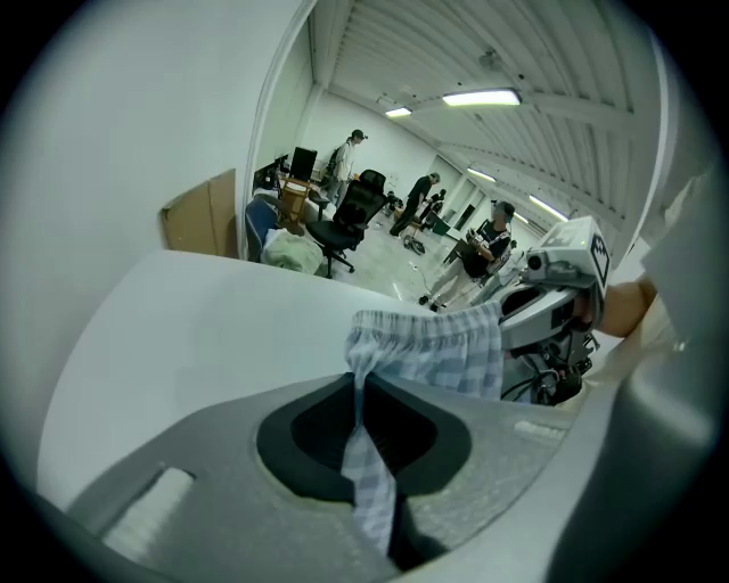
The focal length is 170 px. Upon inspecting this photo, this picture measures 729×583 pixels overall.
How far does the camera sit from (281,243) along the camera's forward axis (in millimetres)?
1125

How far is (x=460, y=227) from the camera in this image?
17.150 feet

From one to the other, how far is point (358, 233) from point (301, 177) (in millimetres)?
1738

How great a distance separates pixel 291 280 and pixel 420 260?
335.3cm

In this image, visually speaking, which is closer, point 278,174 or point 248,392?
point 248,392

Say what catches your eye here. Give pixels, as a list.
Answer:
- waistband (432, 327)

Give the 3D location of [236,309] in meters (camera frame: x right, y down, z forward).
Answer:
(-0.165, 0.027, 0.200)

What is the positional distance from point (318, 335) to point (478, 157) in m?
5.204

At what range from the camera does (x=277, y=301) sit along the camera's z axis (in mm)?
234

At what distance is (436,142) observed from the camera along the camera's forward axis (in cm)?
388.9

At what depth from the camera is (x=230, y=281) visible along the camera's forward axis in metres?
0.222

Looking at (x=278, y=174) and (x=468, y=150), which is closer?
(x=278, y=174)

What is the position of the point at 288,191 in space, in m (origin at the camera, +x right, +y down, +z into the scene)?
(-0.863, -1.174, 1.834)

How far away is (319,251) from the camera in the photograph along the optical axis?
130.7 centimetres

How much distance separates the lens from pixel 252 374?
0.159 m

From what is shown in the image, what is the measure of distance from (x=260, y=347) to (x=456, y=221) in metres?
6.613

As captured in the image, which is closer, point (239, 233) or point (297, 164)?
point (239, 233)

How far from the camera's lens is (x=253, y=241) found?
2.994 ft
